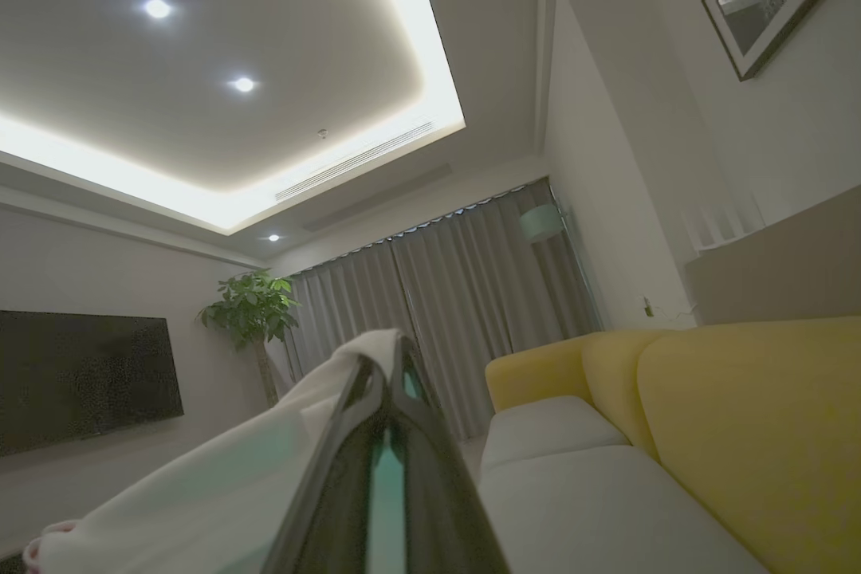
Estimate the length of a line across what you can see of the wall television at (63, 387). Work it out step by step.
Real span ≈ 70.3 cm
Edges: (54, 314), (71, 441)
Span in the image = sqrt((71 - 54)^2 + (441 - 314)^2) = 128 px
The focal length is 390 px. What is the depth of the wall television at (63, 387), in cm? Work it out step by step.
Depth = focal length * real span / span in the image = 390 * 70.3 / 128 = 214.2 cm
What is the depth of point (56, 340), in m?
2.11
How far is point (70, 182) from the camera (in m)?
2.29
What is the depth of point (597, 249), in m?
2.55
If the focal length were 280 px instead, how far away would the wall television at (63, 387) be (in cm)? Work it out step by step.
Depth = focal length * real span / span in the image = 280 * 70.3 / 128 = 153.8 cm
